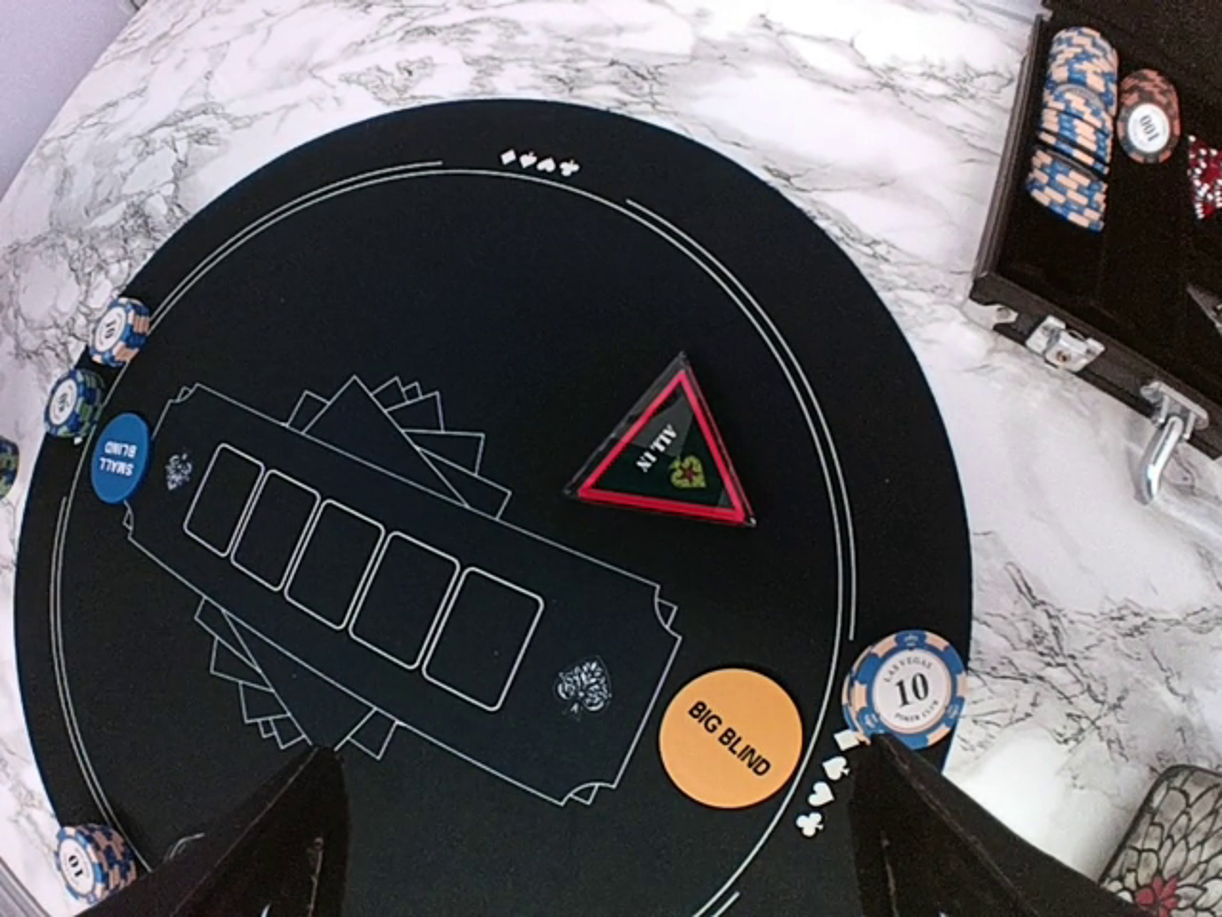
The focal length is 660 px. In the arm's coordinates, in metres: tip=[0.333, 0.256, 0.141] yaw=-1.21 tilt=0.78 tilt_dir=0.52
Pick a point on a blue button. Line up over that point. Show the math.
Blue button: at (121, 453)
Where the gripper would land: (656, 716)
Gap right in the image ≈ -0.272 m
Gap up in the image ≈ 0.109 m
Image right, in the arm's axes = (cos(yaw), sin(yaw)) = (cos(-1.21), sin(-1.21)) = (0.353, -0.936)
Image up, in the arm's axes = (-sin(yaw), cos(yaw)) = (0.936, 0.353)
Move = gap right × image right + gap up × image up = -0.272 × (0.353, -0.936) + 0.109 × (0.936, 0.353) = (0.006, 0.293) m
Target = tip + move = (0.333, 0.256) + (0.006, 0.293) = (0.339, 0.549) m
Length of the move = √(0.006² + 0.293²) = 0.293 m
Lined up before moving (within 0.02 m)? 0.293 ≥ 0.02, so no
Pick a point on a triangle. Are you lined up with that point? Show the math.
Triangle: at (663, 463)
Where the gripper would land: (656, 716)
Gap right in the image ≈ 0.005 m
Gap up in the image ≈ 0.089 m
Image right, in the arm's axes = (cos(yaw), sin(yaw)) = (cos(-1.21), sin(-1.21)) = (0.353, -0.936)
Image up, in the arm's axes = (-sin(yaw), cos(yaw)) = (0.936, 0.353)
Move = gap right × image right + gap up × image up = 0.005 × (0.353, -0.936) + 0.089 × (0.936, 0.353) = (0.085, 0.027) m
Target = tip + move = (0.333, 0.256) + (0.085, 0.027) = (0.418, 0.283) m
Length of the move = √(0.085² + 0.027²) = 0.089 m
Lined up (within 0.02 m)? 0.089 ≥ 0.02, so no
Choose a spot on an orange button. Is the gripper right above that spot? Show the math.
Orange button: at (732, 726)
Where the gripper would land: (656, 716)
Gap right in the image ≈ 0.025 m
Gap up in the image ≈ -0.004 m
Image right, in the arm's axes = (cos(yaw), sin(yaw)) = (cos(-1.21), sin(-1.21)) = (0.353, -0.936)
Image up, in the arm's axes = (-sin(yaw), cos(yaw)) = (0.936, 0.353)
Move = gap right × image right + gap up × image up = 0.025 × (0.353, -0.936) + (-0.004) × (0.936, 0.353) = (0.005, -0.025) m
Target = tip + move = (0.333, 0.256) + (0.005, -0.025) = (0.338, 0.231) m
Length of the move = √(0.005² + (-0.025)²) = 0.025 m
Lined up (within 0.02 m)? 0.025 ≥ 0.02, so no
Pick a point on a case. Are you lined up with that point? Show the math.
Case: at (1117, 304)
Where the gripper would land: (656, 716)
Gap right in the image ≈ 0.199 m
Gap up in the image ≈ 0.140 m
Image right, in the arm's axes = (cos(yaw), sin(yaw)) = (cos(-1.21), sin(-1.21)) = (0.353, -0.936)
Image up, in the arm's axes = (-sin(yaw), cos(yaw)) = (0.936, 0.353)
Move = gap right × image right + gap up × image up = 0.199 × (0.353, -0.936) + 0.140 × (0.936, 0.353) = (0.201, -0.137) m
Target = tip + move = (0.333, 0.256) + (0.201, -0.137) = (0.534, 0.119) m
Length of the move = √(0.201² + (-0.137)²) = 0.243 m
Lined up (within 0.02 m)? 0.243 ≥ 0.02, so no
